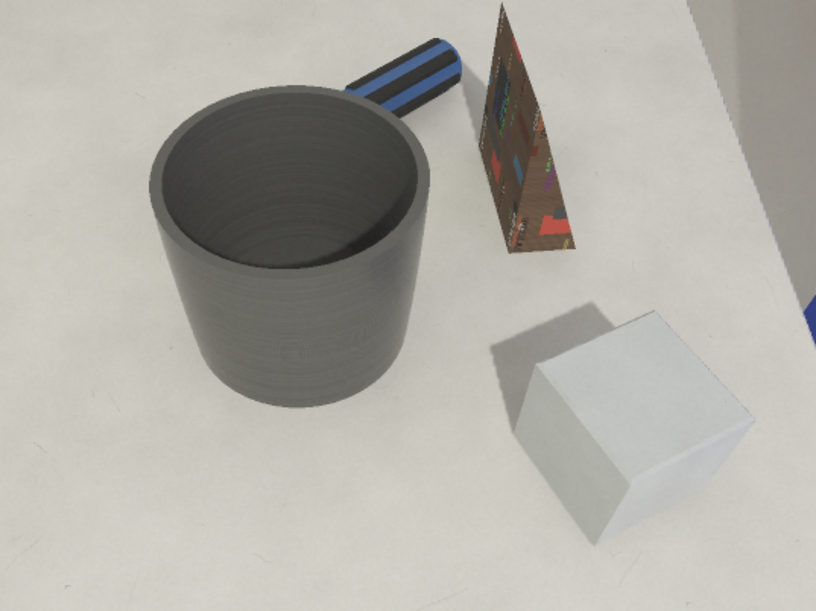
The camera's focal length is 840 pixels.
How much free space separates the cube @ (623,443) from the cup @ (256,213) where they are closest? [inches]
1.8 in
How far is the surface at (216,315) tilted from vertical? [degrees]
2°
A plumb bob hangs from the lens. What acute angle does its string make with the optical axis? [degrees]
39°
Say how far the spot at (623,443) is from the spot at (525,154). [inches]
4.5 in
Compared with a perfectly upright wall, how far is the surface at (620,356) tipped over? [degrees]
90°
